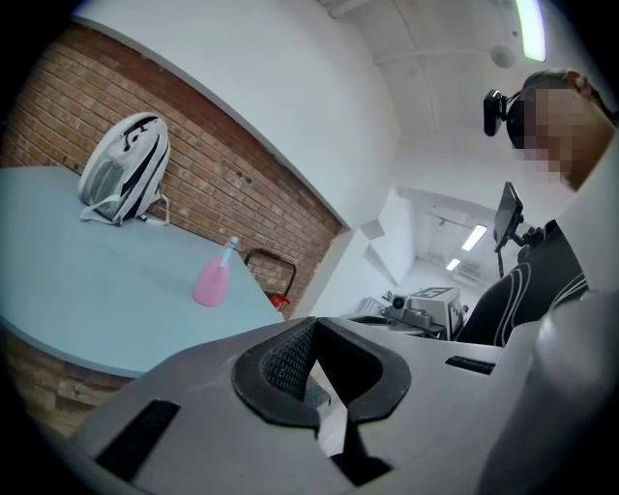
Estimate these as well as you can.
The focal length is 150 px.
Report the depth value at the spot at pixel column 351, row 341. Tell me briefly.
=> Its depth is about 72 mm.
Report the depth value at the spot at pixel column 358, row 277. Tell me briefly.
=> Its depth is about 2354 mm.
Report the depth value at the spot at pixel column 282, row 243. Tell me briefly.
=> Its depth is about 1189 mm.
